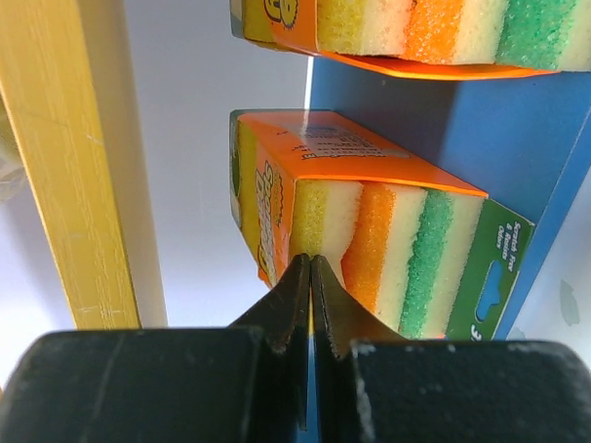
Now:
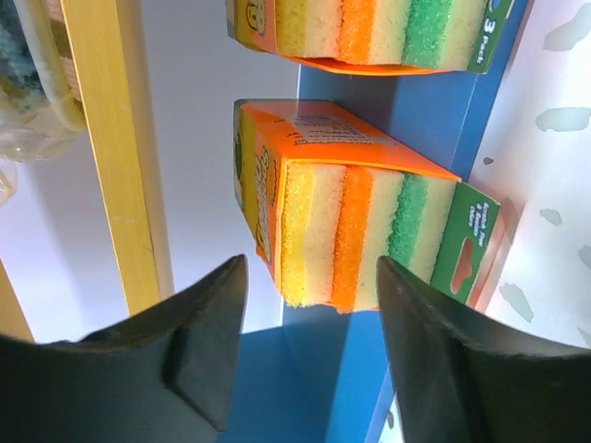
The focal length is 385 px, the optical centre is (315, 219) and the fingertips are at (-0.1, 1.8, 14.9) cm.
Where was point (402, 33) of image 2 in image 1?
[500, 19]
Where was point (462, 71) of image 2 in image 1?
[581, 72]
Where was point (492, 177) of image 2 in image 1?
out of view
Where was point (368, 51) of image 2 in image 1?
[453, 45]
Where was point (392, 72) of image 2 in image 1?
[473, 75]
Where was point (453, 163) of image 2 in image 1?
[552, 196]
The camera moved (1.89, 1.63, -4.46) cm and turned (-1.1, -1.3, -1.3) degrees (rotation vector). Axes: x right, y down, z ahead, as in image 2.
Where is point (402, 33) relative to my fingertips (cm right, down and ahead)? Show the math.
Match in image 1: (500, 19)
Lens distortion: small
Corrected for the turn = (500, 19) rotated by (1.1, 1.3, 1.3) degrees = (518, 12)
Parallax in x = 518 − 402 = 116 px
Pixels from centre = 518 − 315 = 203 px
Depth = (focal length × move right − pixels from centre × move ahead) ÷ parallax = (385 × 1.89 − 203 × (-4.46)) ÷ 116 = (727.65 − (-905.38)) ÷ 116 = 1633.03 ÷ 116 = 14.1 cm
Right of the camera = (x − centre x) × depth ÷ focal length = (402 − 315) × 14.1 ÷ 385 = 3.2 cm
Down from the camera = (y − centre y) × depth ÷ focal length = (33 − 219) × 14.1 ÷ 385 = -6.8 cm
Offset = (right, down, depth) − fingertips = (3.2, -6.8, 14.1) − (-0.1, 1.8, 14.9) = (3.3, -8.6, -0.8) cm
Would closing now pinch that exact spot? no
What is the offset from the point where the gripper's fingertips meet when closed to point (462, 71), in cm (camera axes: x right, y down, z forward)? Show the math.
Match in image 1: (581, 72)
Lens distortion: small
Corrected for the turn = (581, 72) rotated by (1.1, 1.3, 1.3) degrees = (600, 67)
Parallax in x = 600 − 462 = 138 px
Pixels from centre = 600 − 315 = 285 px
Depth = (focal length × move right − pixels from centre × move ahead) ÷ parallax = (385 × 1.89 − 285 × (-4.46)) ÷ 138 = (727.65 − (-1271.1)) ÷ 138 = 1998.75 ÷ 138 = 14.5 cm
Right of the camera = (x − centre x) × depth ÷ focal length = (462 − 315) × 14.5 ÷ 385 = 5.5 cm
Down from the camera = (y − centre y) × depth ÷ focal length = (71 − 219) × 14.5 ÷ 385 = -5.6 cm
Offset = (right, down, depth) − fingertips = (5.5, -5.6, 14.5) − (-0.1, 1.8, 14.9) = (5.6, -7.4, -0.4) cm
Would closing now pinch that exact spot? no
